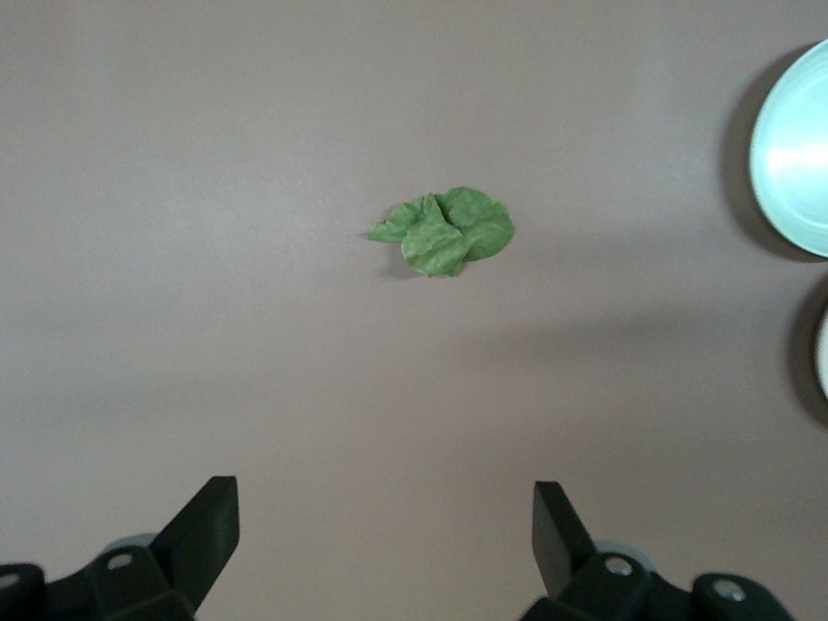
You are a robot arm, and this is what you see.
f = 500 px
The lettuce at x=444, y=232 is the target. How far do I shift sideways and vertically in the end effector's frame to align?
Right by 3.3 centimetres, up by 11.2 centimetres
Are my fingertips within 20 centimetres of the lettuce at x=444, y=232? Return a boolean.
False
